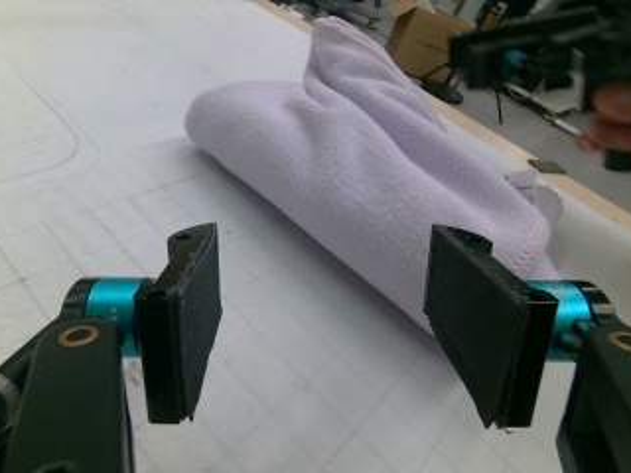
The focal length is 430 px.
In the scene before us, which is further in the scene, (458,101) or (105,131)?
(458,101)

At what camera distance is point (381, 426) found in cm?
15.9

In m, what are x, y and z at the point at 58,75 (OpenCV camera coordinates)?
(-0.161, -0.101, 0.255)

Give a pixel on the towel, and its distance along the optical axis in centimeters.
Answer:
(377, 168), 20.1 centimeters

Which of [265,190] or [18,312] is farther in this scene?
[265,190]

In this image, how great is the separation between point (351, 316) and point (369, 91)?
0.424 ft

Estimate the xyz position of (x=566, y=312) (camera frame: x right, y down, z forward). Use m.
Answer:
(0.044, 0.013, 0.079)

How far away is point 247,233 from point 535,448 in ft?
0.501

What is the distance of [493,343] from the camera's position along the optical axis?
0.078m

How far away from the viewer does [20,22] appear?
29.1cm

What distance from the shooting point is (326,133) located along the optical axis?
0.211 meters

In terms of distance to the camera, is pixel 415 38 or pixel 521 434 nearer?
pixel 521 434

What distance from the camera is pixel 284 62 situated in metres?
0.401

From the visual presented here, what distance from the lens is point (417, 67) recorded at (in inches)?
104.98

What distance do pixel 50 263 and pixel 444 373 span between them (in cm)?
16.9

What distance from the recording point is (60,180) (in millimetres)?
192

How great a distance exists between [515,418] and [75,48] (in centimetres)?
33.8

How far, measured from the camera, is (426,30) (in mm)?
2530
